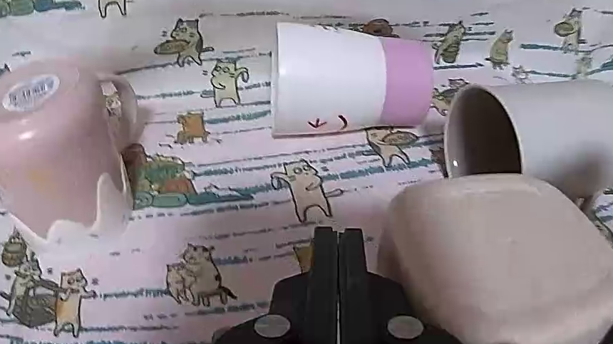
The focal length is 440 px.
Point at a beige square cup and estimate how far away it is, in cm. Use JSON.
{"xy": [501, 278], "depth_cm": 9.3}
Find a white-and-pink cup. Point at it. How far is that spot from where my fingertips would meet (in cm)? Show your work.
Where the fingertips would meet: pixel (334, 240), depth ~ 13.1 cm
White-and-pink cup: pixel (348, 85), depth ~ 27.6 cm
Forward = object depth - fingertip depth = 27.6 - 13.1 = 14.5 cm
Right of the fingertips ~ 0.9 cm
Down from the fingertips ~ -6.1 cm
Straight-line distance = sqrt(forward**2 + right**2 + down**2) = sqrt(14.5**2 + 0.9**2 + (-6.1)**2) = 15.8 cm
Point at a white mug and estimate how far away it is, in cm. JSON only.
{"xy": [551, 128], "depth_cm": 20.9}
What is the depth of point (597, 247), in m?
0.10
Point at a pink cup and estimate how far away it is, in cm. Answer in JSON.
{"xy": [51, 149], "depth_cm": 17.5}
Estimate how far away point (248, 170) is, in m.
0.28
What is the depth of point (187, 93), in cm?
33.8
